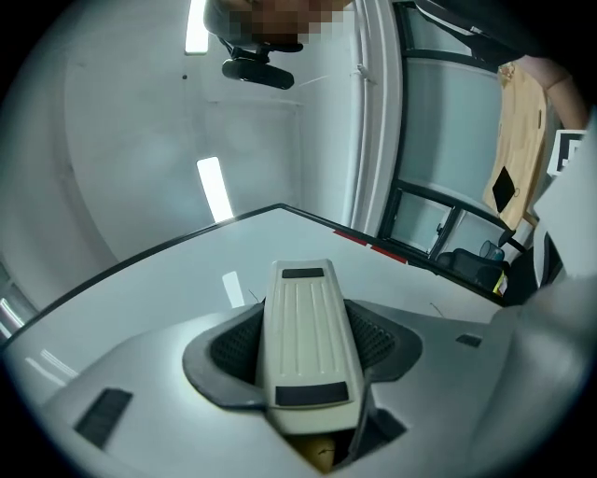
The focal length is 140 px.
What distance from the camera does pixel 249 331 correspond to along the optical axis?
0.069 m

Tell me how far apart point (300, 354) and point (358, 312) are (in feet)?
0.126

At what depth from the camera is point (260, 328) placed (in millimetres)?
78

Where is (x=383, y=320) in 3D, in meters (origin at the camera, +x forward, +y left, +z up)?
(0.058, -0.040, -0.040)

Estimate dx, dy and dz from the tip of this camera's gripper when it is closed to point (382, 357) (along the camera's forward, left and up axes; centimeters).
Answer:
(-6.2, -2.9, -0.1)

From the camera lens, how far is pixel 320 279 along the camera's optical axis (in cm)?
9.5

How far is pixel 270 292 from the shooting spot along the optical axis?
0.088 metres

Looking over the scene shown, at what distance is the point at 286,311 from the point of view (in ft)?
0.261

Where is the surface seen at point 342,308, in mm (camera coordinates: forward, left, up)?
(80, -25, -43)

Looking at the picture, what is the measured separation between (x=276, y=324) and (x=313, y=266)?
0.151ft

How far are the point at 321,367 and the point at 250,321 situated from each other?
4.4 centimetres

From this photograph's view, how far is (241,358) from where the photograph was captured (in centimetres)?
6.0

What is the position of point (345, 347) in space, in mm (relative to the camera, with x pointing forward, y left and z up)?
(63, -23, -58)

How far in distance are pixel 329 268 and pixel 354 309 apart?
0.034 m

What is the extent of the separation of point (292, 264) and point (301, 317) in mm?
37

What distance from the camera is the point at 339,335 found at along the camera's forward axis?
0.222 feet

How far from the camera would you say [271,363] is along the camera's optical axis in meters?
0.058

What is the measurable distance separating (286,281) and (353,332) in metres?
0.054

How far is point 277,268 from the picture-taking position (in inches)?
3.90
